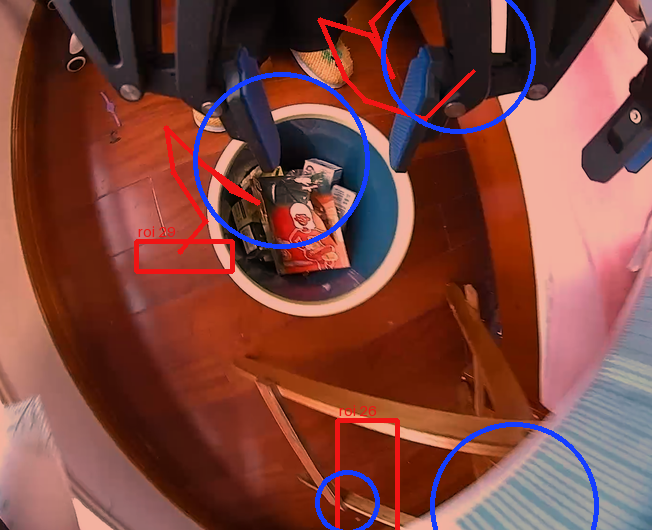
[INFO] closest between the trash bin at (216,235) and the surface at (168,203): the trash bin at (216,235)
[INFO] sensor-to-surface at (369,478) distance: 690mm
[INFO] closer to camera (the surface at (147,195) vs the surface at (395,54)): the surface at (147,195)
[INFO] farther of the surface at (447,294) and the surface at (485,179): the surface at (447,294)
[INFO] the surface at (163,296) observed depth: 486mm
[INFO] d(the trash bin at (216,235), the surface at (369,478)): 821mm
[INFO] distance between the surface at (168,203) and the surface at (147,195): 49mm
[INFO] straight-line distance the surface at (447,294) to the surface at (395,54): 596mm
